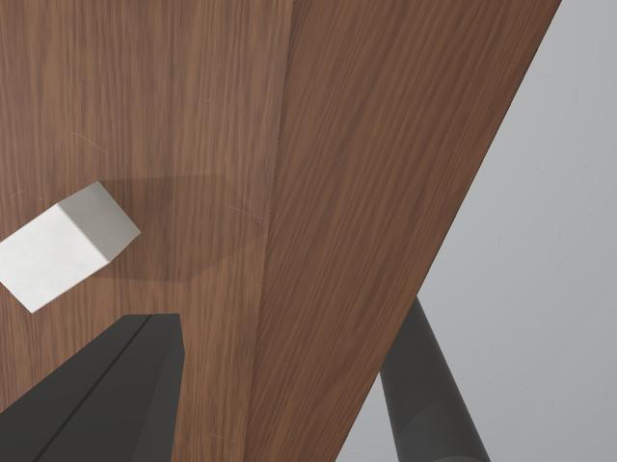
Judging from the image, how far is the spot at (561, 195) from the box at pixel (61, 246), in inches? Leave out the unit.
44.9
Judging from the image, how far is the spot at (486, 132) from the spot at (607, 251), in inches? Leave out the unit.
41.7
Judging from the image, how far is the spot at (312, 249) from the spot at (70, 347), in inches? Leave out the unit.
8.9
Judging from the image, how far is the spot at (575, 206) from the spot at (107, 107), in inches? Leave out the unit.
44.7
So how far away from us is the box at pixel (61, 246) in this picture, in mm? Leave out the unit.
316
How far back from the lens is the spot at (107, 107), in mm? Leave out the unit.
347
